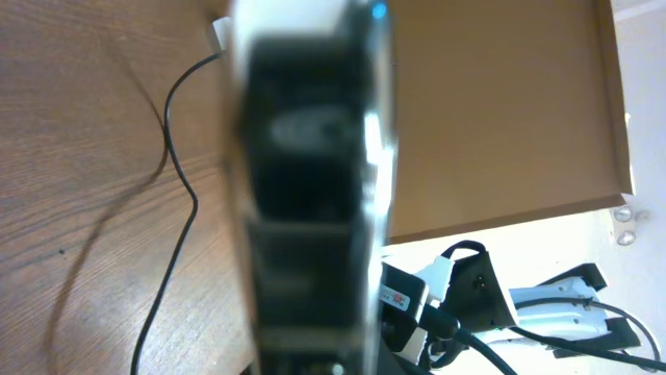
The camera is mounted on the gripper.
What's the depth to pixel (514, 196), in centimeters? 91.5
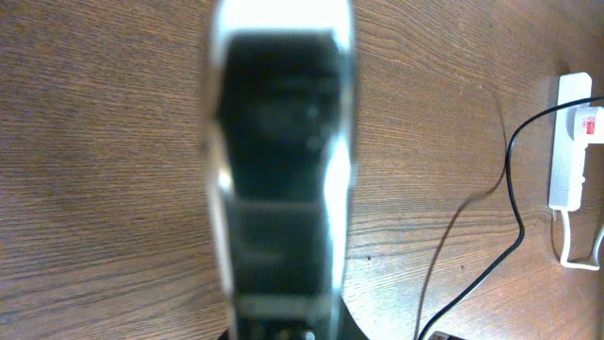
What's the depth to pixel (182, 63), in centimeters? 16.1
